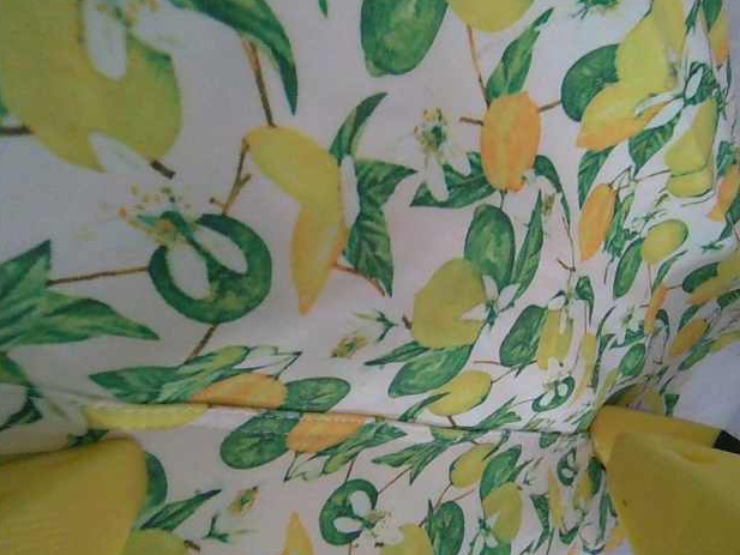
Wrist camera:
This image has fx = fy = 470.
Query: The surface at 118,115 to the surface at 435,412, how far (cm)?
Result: 10.9 centimetres
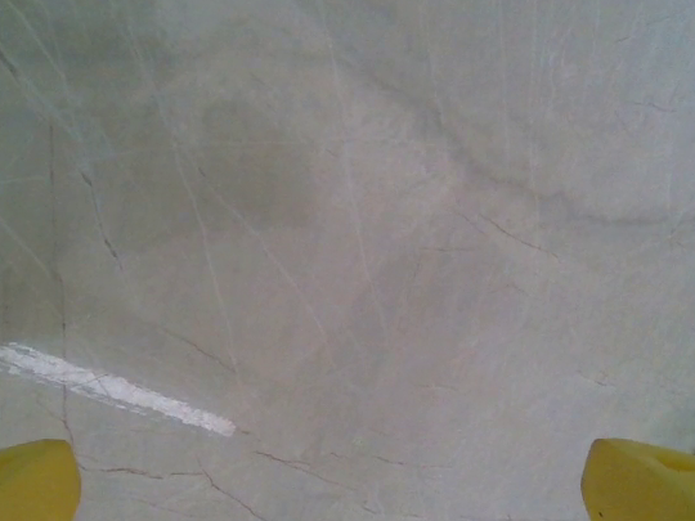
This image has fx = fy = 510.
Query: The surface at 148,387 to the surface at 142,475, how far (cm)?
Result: 2.9 centimetres
